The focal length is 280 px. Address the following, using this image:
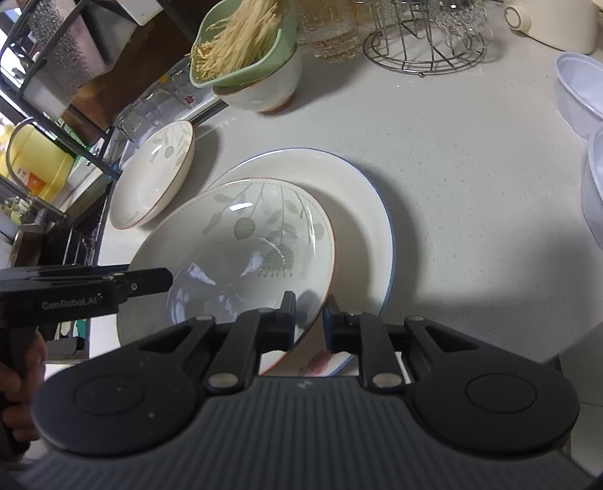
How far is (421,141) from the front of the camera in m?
0.228

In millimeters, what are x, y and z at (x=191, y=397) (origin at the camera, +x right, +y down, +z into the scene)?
(-24, 35, 47)

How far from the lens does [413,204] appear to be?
0.207m

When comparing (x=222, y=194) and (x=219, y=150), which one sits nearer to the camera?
(x=222, y=194)

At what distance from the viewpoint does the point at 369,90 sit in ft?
0.929

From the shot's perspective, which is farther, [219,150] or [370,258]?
[219,150]

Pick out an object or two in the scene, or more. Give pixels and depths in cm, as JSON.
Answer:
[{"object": "leaf-pattern plate", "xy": [241, 241], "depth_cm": 21.6}, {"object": "larger blue-rimmed plate", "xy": [362, 196], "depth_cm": 19.3}]

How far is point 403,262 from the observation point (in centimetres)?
19.1

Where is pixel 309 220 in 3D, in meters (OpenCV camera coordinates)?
(0.003, -0.007, 0.183)

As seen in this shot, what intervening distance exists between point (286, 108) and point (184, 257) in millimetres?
222

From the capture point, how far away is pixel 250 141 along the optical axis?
32.4cm

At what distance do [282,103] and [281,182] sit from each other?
163 mm

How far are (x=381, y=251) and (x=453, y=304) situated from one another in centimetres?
6.3

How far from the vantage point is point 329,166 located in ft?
0.696

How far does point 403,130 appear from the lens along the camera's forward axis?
242 millimetres

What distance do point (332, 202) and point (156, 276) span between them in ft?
0.469

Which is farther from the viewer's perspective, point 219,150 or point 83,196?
point 83,196

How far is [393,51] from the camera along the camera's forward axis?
0.985 feet
